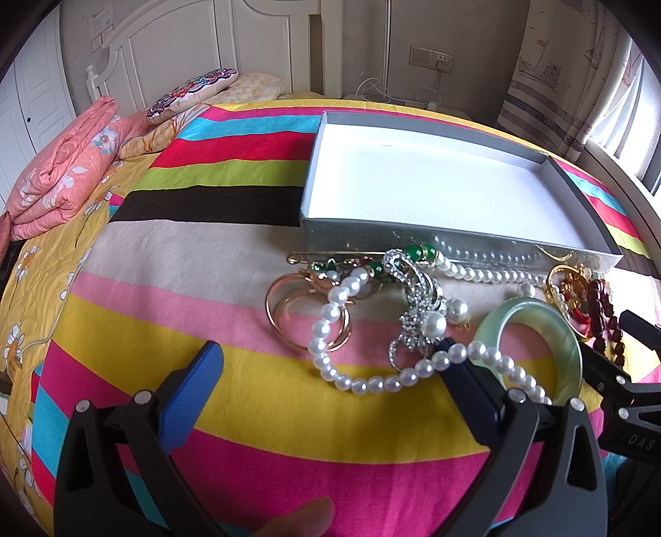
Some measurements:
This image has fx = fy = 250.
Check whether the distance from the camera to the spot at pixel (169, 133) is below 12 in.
no
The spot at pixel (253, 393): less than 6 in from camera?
yes
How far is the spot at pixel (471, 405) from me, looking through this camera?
I'd estimate 2.8 in.
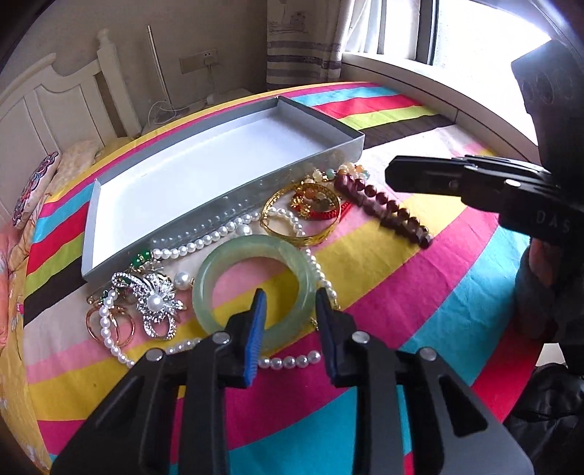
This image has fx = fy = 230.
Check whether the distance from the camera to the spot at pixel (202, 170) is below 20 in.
yes
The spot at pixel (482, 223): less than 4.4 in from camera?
no
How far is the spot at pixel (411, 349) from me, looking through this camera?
I'd estimate 4.6 in.
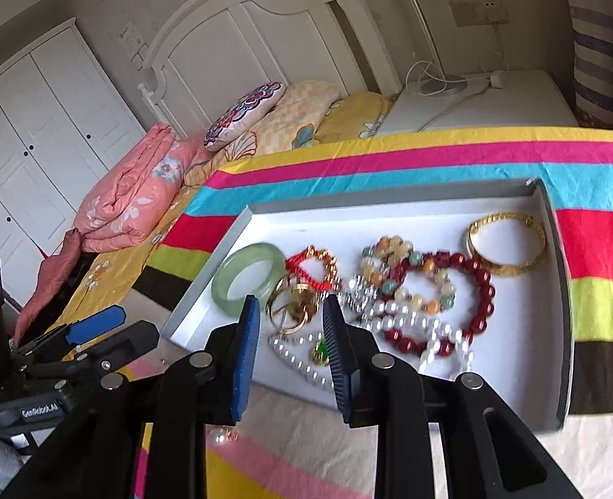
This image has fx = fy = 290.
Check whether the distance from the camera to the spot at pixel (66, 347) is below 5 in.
no
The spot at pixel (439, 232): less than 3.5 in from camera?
no
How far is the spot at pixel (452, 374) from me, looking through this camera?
I'd estimate 5.5 in.
